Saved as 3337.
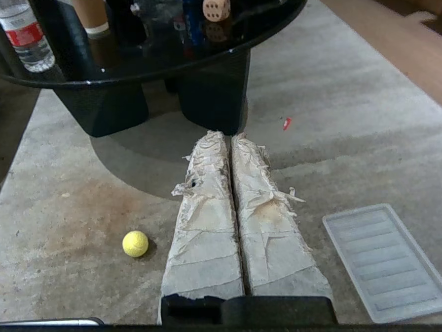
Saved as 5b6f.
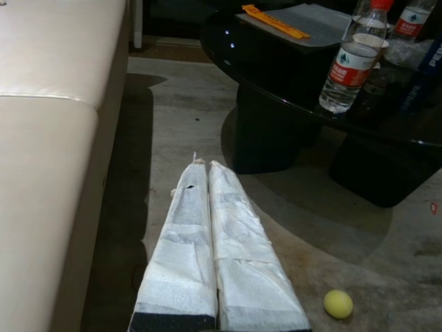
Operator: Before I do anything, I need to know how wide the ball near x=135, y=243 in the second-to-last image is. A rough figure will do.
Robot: 7 cm.
